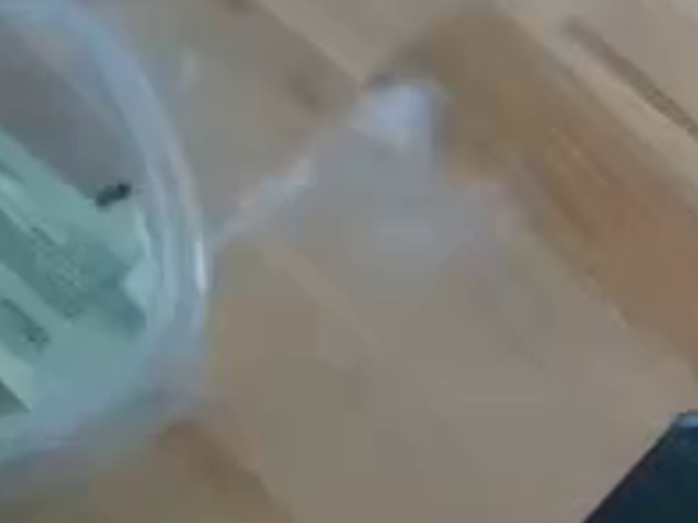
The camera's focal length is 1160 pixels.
Query: Please compare the point at (122, 503) and the point at (51, 65) and say which is nearer to the camera.
Result: the point at (122, 503)
Query: Estimate how far from the lens the point at (30, 201) is.
Result: 9.3 inches
Query: How much distance separates the camera from the point at (653, 208)?
Result: 10.1 inches
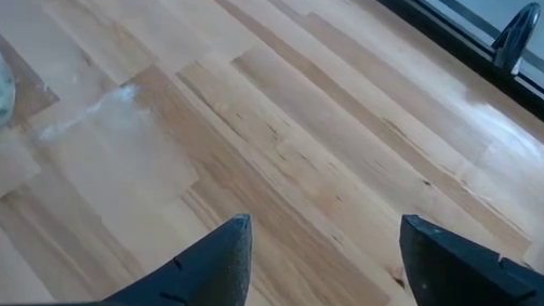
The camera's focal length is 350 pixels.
Query: Please compare the point at (296, 183) and the point at (472, 83) and say which is nearer to the camera.
Result: the point at (296, 183)
Query: Estimate how far from the lens the point at (14, 63) is.
Result: 12.8 inches
Query: How much distance separates the camera from the point at (312, 2)?
Result: 15.1 inches
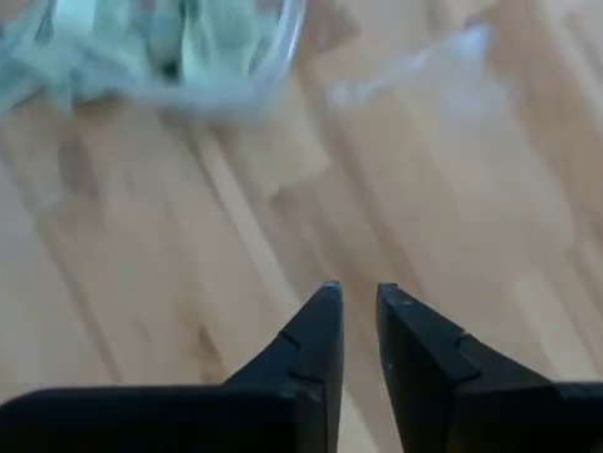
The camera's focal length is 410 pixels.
Query: Estimate how far from the lens the point at (69, 237) is.
Result: 7.9 inches
Query: How much distance separates the camera from the point at (422, 150)?
Result: 7.4 inches
